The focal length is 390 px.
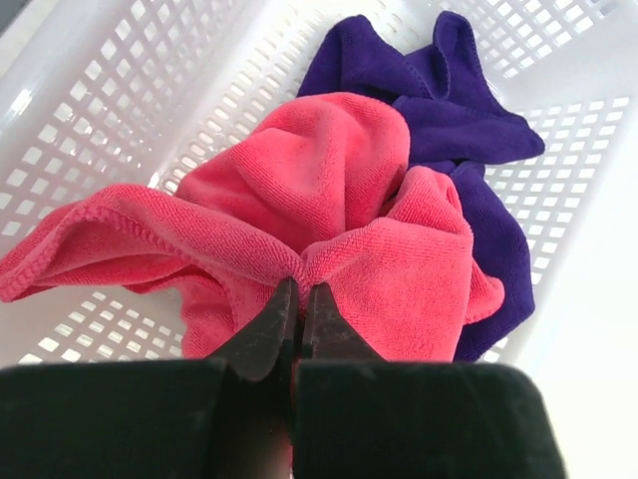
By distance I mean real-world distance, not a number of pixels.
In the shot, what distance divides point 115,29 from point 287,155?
0.089m

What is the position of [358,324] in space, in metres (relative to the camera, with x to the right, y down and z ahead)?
(0.014, 0.031, 0.151)

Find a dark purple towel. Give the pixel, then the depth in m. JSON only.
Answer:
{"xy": [449, 121], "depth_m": 0.250}

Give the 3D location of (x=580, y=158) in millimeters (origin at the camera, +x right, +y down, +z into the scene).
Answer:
(160, -54, 239)

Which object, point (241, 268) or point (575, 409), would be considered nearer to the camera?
point (241, 268)

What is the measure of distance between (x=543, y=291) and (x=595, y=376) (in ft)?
0.724

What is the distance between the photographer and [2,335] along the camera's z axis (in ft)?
0.743

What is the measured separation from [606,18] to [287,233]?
0.767ft

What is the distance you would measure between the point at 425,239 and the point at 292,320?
0.244 ft

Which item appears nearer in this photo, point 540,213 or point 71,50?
point 71,50

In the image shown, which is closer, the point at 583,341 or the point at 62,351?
the point at 62,351

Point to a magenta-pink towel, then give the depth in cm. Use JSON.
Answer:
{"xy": [329, 170], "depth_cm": 17.4}

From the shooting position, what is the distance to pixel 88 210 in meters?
0.153

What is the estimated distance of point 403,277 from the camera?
0.155 meters

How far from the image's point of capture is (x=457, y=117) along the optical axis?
25.3 cm

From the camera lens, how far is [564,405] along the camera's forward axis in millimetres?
351

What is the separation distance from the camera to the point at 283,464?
0.076m

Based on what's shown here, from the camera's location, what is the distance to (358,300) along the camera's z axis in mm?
151

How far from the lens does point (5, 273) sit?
0.160 m
